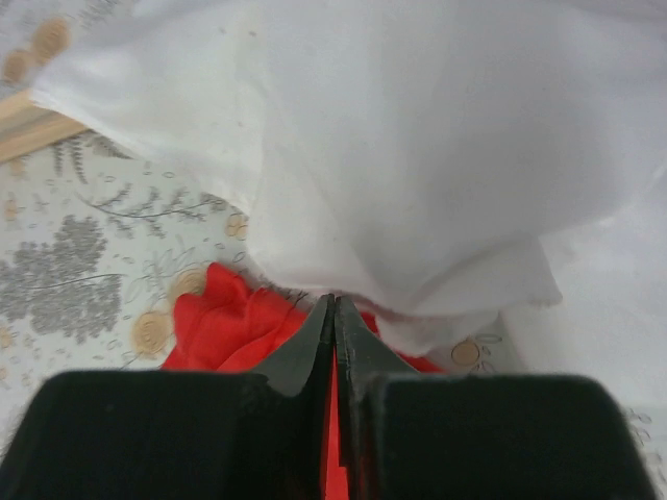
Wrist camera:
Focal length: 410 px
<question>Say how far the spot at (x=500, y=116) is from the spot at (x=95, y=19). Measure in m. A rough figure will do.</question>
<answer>0.30 m.</answer>
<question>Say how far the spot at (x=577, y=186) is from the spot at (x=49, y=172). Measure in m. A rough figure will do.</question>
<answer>0.34 m.</answer>
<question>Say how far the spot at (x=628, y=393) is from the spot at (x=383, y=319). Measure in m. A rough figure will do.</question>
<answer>0.11 m.</answer>
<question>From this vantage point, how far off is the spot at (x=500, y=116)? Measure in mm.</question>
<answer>155 mm.</answer>
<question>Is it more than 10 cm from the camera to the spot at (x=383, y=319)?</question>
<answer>Yes.</answer>
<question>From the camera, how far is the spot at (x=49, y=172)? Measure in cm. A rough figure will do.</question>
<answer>30 cm.</answer>
